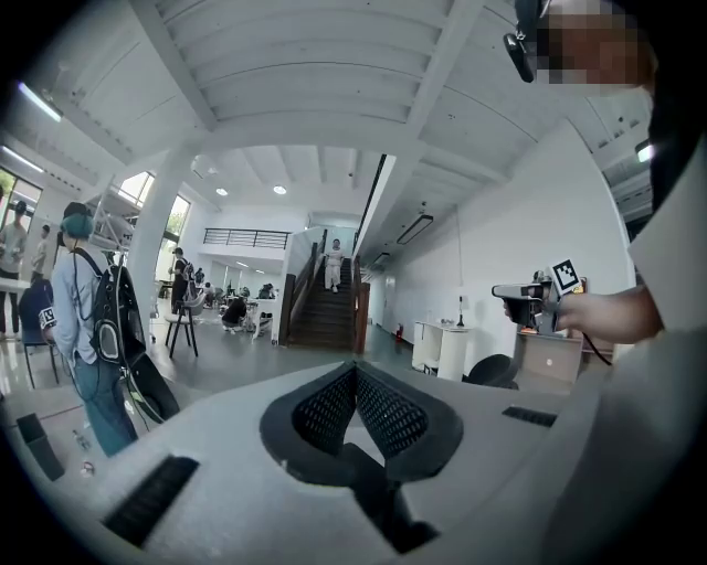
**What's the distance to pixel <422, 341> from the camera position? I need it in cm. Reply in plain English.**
Roughly 228 centimetres from the viewpoint.

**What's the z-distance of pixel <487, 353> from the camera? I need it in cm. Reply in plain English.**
The camera is 156 centimetres from pixel <487, 353>.

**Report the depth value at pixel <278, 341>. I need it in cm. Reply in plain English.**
Pixel <278, 341> sits about 271 centimetres away.

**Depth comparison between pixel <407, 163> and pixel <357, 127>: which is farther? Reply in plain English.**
The more distant is pixel <407, 163>.

